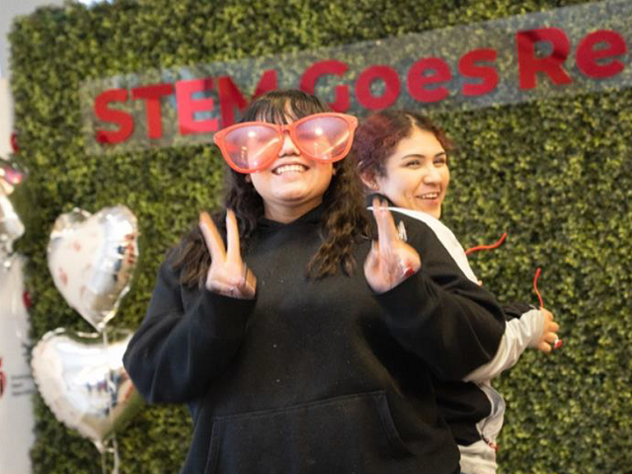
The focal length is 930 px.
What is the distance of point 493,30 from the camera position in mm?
3682

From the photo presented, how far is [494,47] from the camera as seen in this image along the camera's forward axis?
3689 millimetres

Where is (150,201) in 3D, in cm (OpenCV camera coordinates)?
(-74, -16, 416)

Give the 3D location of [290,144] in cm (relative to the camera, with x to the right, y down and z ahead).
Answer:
(-5, -17, 171)

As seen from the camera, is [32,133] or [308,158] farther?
[32,133]

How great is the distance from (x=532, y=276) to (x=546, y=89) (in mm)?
725

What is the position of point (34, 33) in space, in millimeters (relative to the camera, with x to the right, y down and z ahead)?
(-1313, -950, 4366)

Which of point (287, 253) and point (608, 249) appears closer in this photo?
point (287, 253)

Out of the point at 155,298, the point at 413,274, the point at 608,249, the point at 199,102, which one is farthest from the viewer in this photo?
the point at 199,102

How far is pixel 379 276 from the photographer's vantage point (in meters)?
1.52

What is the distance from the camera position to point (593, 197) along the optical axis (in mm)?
3514

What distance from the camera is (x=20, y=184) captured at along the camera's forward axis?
3938mm

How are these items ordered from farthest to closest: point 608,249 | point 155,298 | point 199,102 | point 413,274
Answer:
point 199,102 → point 608,249 → point 155,298 → point 413,274

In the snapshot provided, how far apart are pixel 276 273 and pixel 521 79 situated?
222 centimetres

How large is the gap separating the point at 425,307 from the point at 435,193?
0.83 metres

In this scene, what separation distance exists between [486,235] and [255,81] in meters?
1.21

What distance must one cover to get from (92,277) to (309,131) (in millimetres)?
2287

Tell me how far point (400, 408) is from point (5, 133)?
10.5 feet

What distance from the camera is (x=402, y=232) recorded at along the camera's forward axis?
1.74 metres

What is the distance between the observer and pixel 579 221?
11.5ft

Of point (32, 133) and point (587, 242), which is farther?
point (32, 133)

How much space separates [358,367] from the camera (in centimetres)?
164

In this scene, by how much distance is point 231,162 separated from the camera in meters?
1.75
